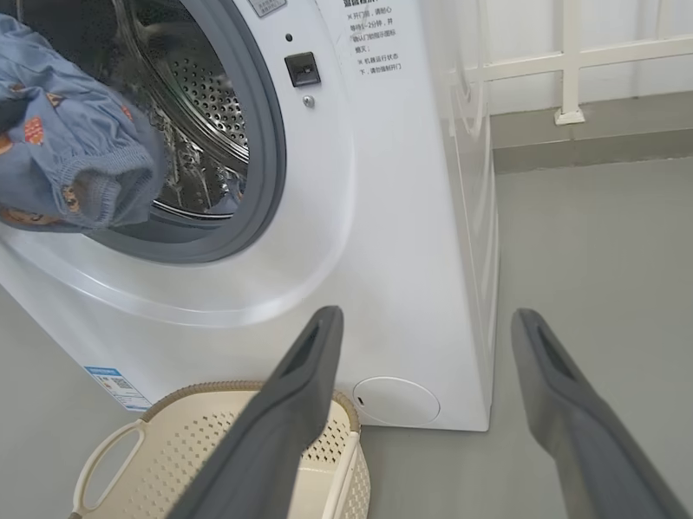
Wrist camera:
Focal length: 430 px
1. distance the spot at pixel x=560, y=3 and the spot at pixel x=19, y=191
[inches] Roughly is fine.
41 in.
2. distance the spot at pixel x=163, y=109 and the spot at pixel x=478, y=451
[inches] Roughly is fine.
26 in.
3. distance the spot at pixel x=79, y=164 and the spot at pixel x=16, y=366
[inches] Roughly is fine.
34 in.
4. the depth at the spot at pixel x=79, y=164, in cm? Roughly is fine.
30 cm.
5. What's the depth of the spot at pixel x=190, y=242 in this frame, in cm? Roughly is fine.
46 cm.
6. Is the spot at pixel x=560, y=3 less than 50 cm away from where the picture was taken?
No.
